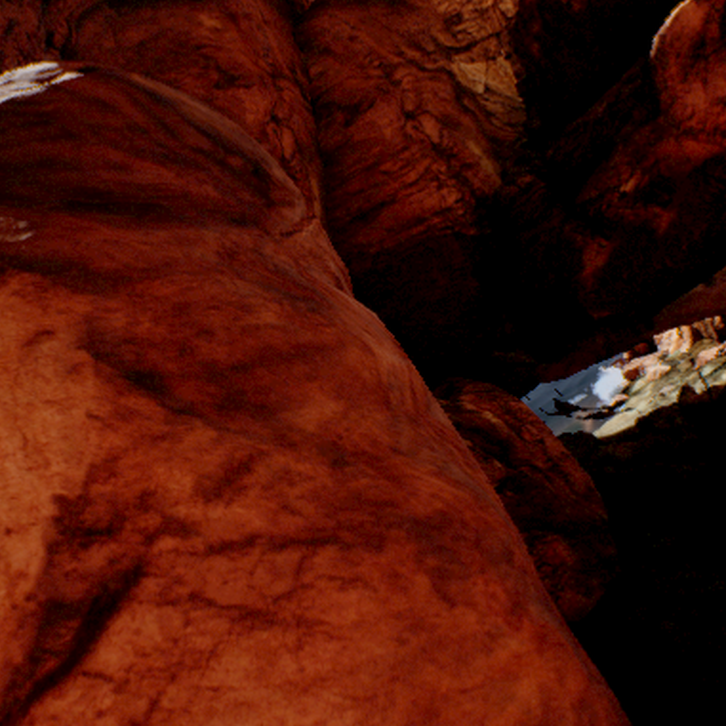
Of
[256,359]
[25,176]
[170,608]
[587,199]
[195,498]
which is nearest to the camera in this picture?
[170,608]

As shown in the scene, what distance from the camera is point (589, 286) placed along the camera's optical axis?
58.4 feet

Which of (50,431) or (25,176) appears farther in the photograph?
(25,176)

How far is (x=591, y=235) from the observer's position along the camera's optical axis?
16902 millimetres

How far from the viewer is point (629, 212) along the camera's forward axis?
53.1 feet

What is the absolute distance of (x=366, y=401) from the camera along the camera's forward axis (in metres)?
8.91

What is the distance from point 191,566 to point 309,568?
1.31 meters

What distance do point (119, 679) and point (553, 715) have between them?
4.91m

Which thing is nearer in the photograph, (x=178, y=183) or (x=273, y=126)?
(x=178, y=183)

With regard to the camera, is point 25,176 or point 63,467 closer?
point 63,467

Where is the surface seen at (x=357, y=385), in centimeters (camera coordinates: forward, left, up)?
(882, 12, -33)

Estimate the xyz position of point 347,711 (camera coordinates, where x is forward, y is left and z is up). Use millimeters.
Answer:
(6102, 174, -3496)

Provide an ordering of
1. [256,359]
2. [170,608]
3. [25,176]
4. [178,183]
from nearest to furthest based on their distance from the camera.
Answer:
[170,608] → [256,359] → [25,176] → [178,183]

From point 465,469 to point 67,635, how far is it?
233 inches

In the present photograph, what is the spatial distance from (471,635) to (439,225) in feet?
49.7

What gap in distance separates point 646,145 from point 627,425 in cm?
3394

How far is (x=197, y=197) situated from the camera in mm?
10644

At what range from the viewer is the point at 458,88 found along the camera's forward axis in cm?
2196

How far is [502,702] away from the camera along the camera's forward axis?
6933mm

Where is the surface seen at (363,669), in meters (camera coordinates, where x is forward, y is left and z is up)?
(6.35, 0.02, -3.19)

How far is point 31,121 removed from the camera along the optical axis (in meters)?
9.85

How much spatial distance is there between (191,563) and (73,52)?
17657 mm

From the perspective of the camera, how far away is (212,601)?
6.22 metres
